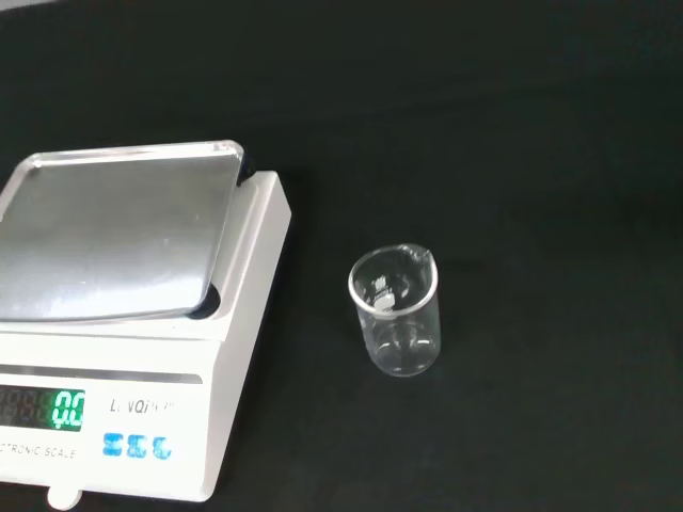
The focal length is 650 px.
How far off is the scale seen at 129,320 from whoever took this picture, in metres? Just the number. 0.410
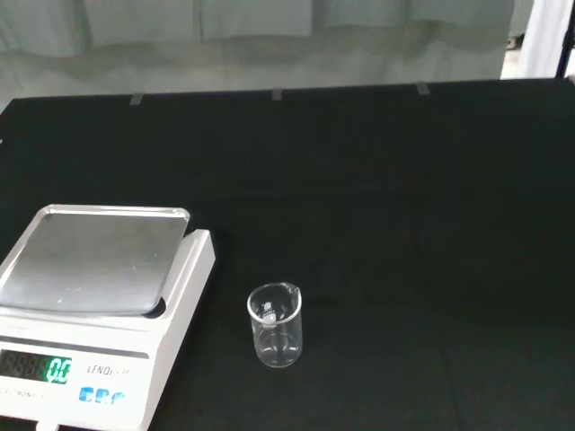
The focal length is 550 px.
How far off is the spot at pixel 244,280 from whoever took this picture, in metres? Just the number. 0.661
